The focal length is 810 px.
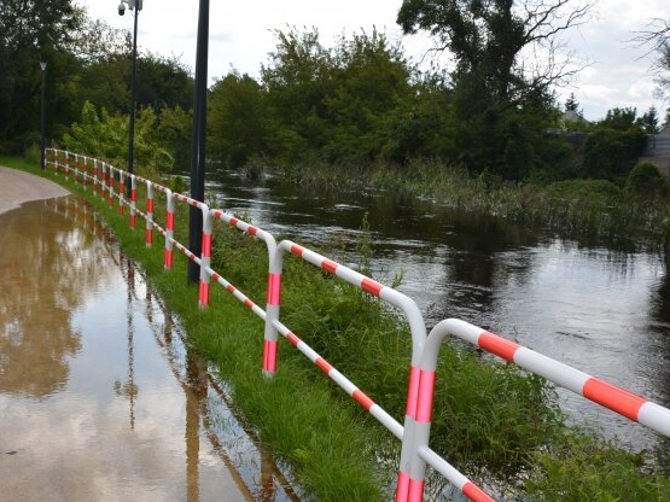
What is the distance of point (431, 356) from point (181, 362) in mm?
3769

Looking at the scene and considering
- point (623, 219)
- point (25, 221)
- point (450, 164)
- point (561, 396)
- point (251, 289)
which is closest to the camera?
point (561, 396)

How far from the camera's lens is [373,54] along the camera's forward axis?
197 feet

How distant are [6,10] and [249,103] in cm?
2450

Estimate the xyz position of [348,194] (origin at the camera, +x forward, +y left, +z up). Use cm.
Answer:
(3715, -60, 256)

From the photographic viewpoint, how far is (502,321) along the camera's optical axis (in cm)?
1167

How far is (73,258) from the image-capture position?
38.5ft

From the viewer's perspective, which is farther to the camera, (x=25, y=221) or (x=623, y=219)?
(x=623, y=219)

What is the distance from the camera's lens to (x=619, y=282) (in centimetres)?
1590

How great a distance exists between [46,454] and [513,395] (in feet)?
11.3

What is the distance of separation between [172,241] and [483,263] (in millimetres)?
8757

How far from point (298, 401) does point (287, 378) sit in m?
0.47

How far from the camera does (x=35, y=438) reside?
475 centimetres

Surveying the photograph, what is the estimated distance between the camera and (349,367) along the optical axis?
21.7 ft

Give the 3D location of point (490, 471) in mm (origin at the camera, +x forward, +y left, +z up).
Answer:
(5447, -1033, -1465)

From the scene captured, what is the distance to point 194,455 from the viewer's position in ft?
15.4

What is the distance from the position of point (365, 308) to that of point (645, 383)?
11.9 ft

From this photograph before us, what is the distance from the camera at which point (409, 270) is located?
1549 centimetres

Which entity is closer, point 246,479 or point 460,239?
point 246,479

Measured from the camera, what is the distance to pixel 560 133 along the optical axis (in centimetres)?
5028

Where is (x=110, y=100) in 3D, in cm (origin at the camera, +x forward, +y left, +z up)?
(6270, 1756, 1176)

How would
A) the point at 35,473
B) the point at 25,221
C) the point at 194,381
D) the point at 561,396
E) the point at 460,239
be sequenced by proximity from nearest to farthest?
the point at 35,473 → the point at 194,381 → the point at 561,396 → the point at 25,221 → the point at 460,239

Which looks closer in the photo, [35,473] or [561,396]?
[35,473]
